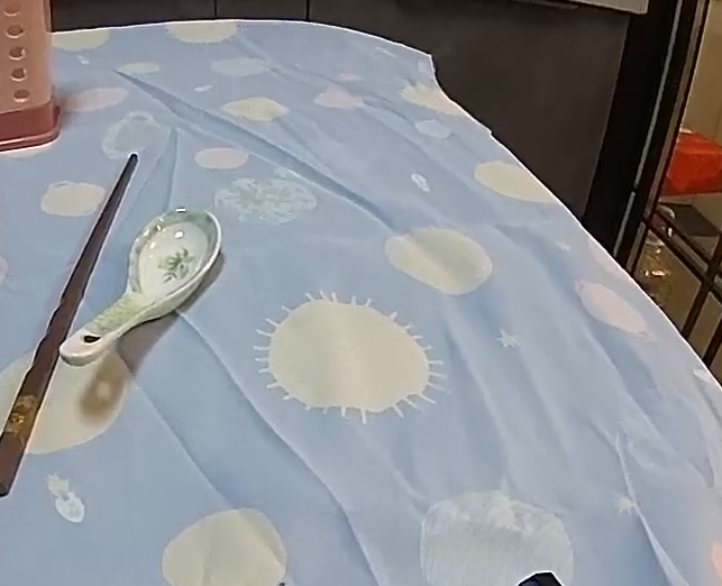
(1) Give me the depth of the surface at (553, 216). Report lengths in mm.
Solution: Approx. 384 mm
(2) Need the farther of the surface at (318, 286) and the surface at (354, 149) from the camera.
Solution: The surface at (354, 149)
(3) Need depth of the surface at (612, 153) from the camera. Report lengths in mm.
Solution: Approx. 1128 mm
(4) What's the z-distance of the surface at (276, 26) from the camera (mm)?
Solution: Approx. 624 mm
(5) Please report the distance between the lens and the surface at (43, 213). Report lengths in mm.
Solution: Approx. 321 mm
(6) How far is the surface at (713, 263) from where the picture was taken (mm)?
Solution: Approx. 993 mm
